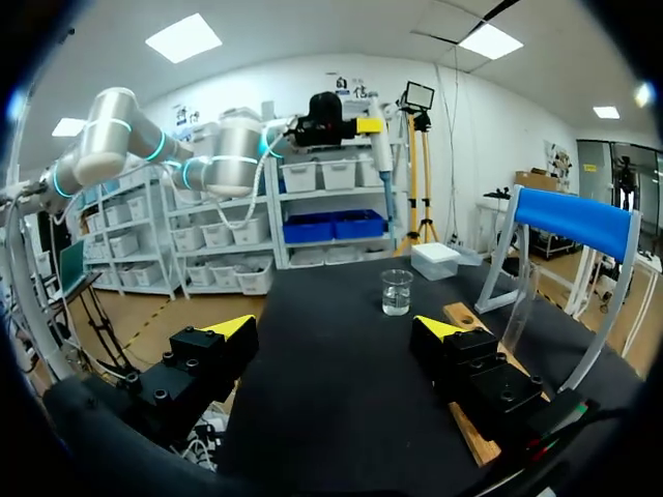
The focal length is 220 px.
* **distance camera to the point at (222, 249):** 183.5 centimeters.
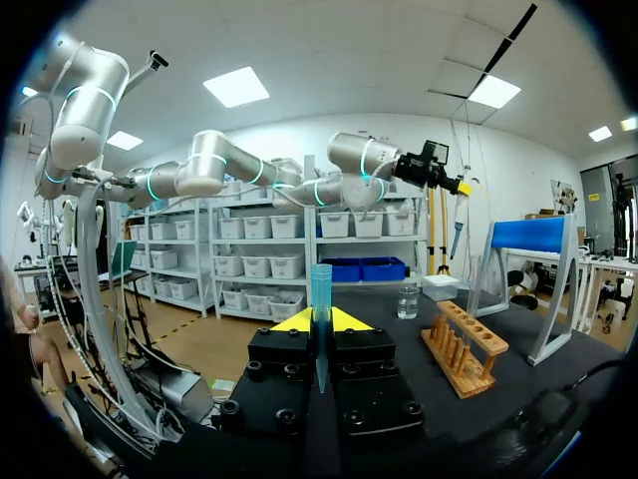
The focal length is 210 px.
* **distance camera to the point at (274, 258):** 209.8 centimeters.
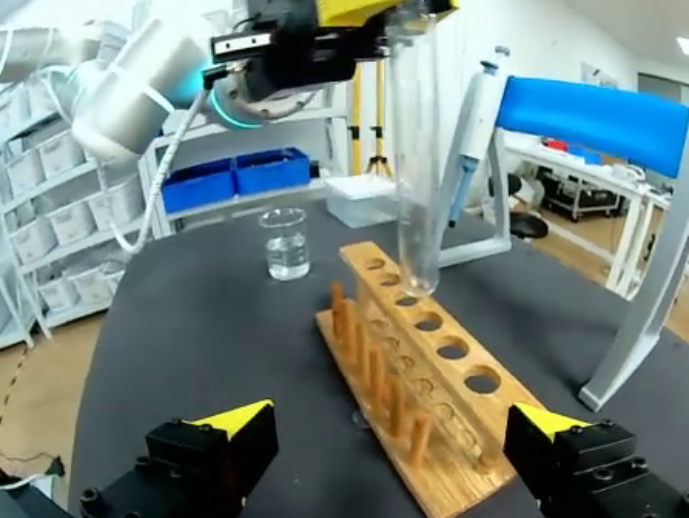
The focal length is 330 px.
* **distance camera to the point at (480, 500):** 15.5 centimeters.
